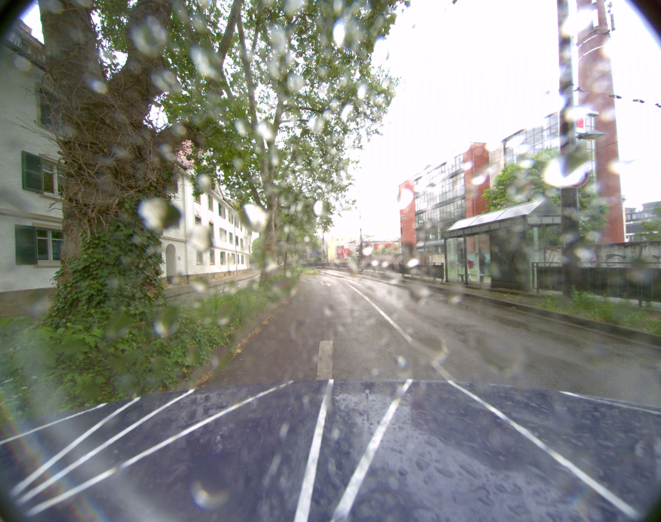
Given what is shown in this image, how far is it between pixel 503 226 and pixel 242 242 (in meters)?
40.6

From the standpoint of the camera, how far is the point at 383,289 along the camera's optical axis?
42.6 feet

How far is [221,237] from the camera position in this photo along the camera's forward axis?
1124 inches

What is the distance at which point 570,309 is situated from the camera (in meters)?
5.54

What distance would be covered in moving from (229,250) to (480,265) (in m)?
29.6

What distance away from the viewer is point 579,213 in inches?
869

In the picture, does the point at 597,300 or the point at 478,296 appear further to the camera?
the point at 478,296

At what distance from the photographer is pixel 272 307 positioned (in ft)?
26.1

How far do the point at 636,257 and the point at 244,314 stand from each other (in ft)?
59.7

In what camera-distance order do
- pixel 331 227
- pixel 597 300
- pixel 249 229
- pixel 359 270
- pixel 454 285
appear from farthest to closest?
pixel 249 229 → pixel 359 270 → pixel 331 227 → pixel 454 285 → pixel 597 300

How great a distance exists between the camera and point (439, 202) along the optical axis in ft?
130

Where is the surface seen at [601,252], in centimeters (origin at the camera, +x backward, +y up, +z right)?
(-1277, 60, 1484)

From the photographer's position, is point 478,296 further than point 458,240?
No

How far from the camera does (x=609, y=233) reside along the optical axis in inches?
1110

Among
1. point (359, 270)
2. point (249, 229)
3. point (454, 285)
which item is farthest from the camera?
point (249, 229)

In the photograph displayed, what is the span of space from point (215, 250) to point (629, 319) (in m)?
28.8

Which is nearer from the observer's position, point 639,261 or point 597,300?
point 597,300

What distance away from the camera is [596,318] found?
499 centimetres

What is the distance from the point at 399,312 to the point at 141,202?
21.9ft

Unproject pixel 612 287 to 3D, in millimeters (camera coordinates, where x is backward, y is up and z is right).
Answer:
(-5665, -587, 6840)

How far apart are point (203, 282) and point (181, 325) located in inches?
850

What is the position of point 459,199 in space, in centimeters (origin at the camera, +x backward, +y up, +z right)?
(-3507, 962, 1937)

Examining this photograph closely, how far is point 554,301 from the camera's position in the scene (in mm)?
6821
